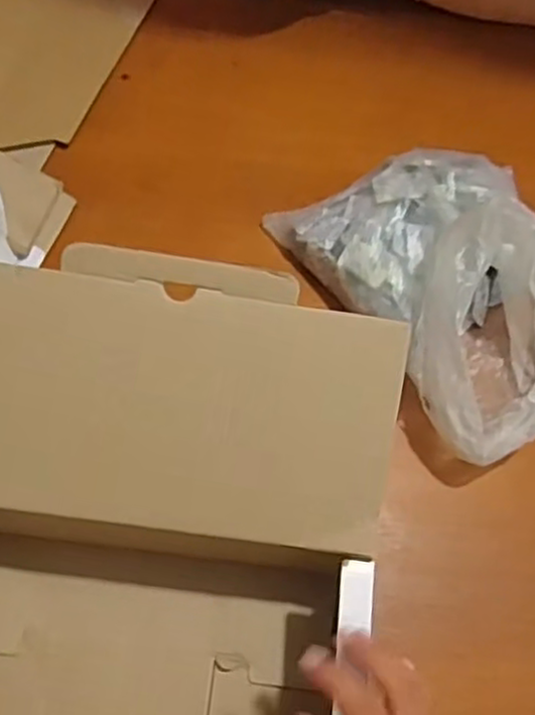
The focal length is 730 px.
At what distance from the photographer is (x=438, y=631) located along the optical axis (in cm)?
53.4

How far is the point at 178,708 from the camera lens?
479 millimetres

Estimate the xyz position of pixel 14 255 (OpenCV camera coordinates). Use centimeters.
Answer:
(-20.7, -8.2, 59.7)

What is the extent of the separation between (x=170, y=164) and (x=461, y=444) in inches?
14.03

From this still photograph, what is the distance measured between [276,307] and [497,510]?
0.875 ft

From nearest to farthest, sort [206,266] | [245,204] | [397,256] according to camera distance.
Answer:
1. [206,266]
2. [397,256]
3. [245,204]

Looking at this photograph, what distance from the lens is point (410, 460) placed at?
58.8 centimetres

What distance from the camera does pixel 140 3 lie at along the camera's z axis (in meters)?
0.739

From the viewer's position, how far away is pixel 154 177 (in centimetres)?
67.1

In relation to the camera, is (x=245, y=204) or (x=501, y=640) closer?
(x=501, y=640)

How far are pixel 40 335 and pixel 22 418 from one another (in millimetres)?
53

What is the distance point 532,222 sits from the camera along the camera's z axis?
21.58 inches

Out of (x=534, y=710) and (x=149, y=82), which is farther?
(x=149, y=82)

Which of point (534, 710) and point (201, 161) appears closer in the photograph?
point (534, 710)

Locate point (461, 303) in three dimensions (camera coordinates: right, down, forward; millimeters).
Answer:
(140, -37, 548)

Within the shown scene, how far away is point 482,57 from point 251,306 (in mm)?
490

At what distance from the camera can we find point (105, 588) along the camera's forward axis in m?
0.508

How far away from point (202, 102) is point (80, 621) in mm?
477

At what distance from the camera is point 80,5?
718 mm

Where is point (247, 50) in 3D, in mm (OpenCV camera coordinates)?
(-21, -289, 734)

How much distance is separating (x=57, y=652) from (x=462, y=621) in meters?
0.297

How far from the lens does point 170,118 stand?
27.32 inches

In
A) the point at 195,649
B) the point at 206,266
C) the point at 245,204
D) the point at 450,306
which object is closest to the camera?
the point at 206,266
